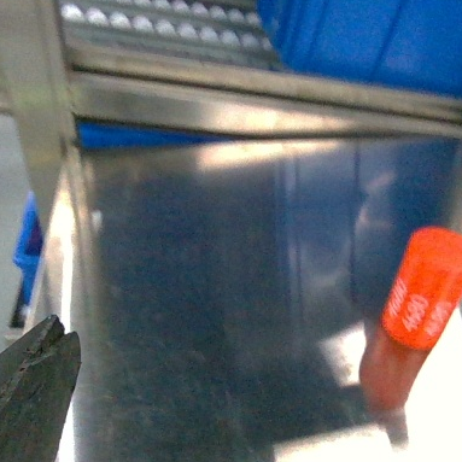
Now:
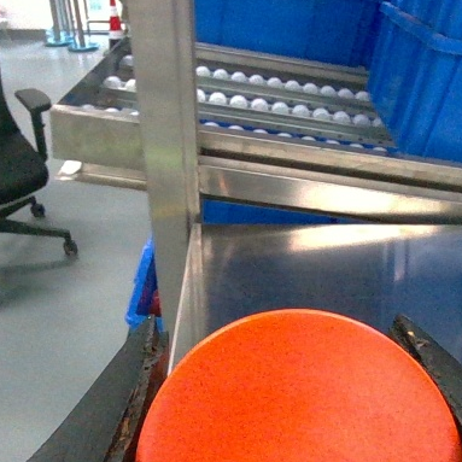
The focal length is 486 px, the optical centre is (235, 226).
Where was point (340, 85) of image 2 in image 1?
[230, 6]
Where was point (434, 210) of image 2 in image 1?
[318, 126]
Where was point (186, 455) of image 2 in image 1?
moved
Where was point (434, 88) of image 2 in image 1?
[315, 0]
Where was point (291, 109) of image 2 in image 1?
[176, 29]
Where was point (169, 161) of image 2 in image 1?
[33, 78]
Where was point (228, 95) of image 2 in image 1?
[109, 15]
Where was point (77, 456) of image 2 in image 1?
on the gripper
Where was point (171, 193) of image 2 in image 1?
[40, 114]
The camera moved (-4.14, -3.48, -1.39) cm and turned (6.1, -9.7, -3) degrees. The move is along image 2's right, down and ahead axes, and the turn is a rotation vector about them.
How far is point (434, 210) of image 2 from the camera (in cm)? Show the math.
Same point in image 1: (318, 126)
Lens distortion: small
With the camera's turn undone = (318, 126) rotated by (-6.1, 9.7, 3) degrees = (408, 183)
Parallax in y = 183 - 210 = -27 px
Pixels from centre = 183 - 226 = -43 px
Depth = (focal length · move down - pixels from centre · move ahead) / parallax = (486 · (-3.48) - (-43) · (-1.39)) / (-27) = (-1691.28 - 59.77) / (-27) = -1751.05 / (-27) = 64.9 cm
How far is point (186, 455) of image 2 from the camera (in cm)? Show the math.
Same point in image 1: it moved, so can't triangulate
Estimated depth ≈ 6.5 cm
